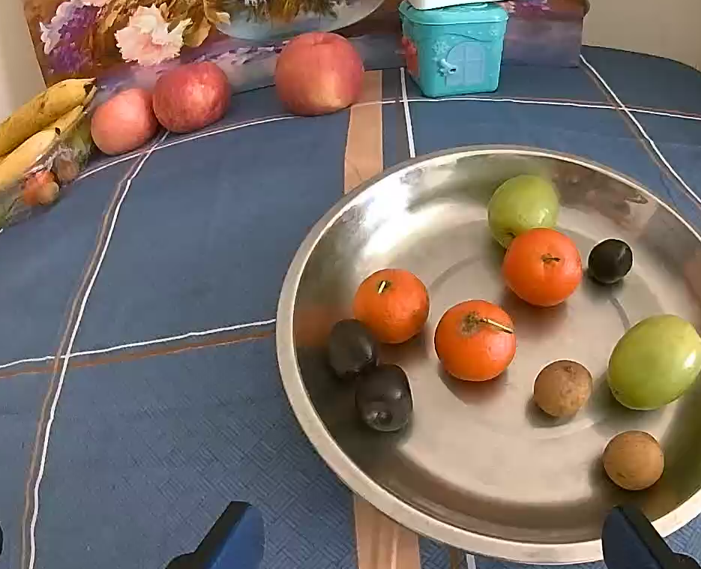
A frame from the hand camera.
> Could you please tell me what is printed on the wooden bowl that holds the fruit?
The round dish holding the fruit is actually shiny metal, not wood, and I see no printing on it.
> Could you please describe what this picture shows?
A shiny round pan of small orange, green, brown and dark fruits sits on a blue table covering with striped lines, with apples, bananas and a teal container behind it and parts of a gripper at the bottom edge.
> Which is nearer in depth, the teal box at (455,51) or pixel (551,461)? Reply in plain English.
Pixel (551,461) is closer to the camera.
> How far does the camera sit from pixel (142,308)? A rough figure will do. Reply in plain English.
It's roughly 0.28 m from the lens.
